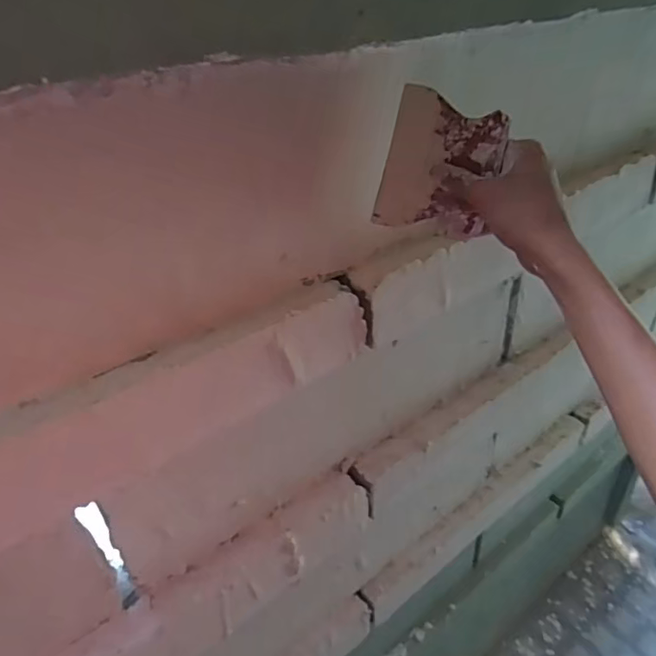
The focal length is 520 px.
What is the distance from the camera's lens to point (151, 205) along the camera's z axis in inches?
15.16

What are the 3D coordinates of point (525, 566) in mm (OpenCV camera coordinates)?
(573, 694, 1521)

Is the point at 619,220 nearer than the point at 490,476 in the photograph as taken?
Yes

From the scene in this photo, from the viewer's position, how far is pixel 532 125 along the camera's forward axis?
602 millimetres

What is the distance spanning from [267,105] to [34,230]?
0.630ft

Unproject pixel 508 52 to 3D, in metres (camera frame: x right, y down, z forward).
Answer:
(0.185, -0.282, 0.535)

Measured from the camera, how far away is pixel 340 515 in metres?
0.633

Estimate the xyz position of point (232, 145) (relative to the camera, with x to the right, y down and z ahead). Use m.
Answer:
(-0.073, -0.140, 0.402)

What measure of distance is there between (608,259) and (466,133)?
522 millimetres

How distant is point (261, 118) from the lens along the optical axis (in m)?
0.409

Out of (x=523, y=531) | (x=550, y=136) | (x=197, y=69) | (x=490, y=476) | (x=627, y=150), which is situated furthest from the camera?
(x=523, y=531)

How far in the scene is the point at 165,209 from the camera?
392mm

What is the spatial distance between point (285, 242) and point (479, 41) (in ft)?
0.911

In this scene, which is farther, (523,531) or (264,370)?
(523,531)

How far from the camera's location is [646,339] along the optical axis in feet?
1.117

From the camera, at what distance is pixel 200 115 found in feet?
1.240

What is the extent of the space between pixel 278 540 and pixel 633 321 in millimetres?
428

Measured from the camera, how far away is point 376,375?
0.572 metres

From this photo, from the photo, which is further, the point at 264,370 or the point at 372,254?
the point at 372,254

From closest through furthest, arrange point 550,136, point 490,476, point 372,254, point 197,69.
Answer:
1. point 197,69
2. point 372,254
3. point 550,136
4. point 490,476

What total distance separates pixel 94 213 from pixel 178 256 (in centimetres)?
6.9

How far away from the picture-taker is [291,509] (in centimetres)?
62.4

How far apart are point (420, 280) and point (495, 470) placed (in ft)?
1.941
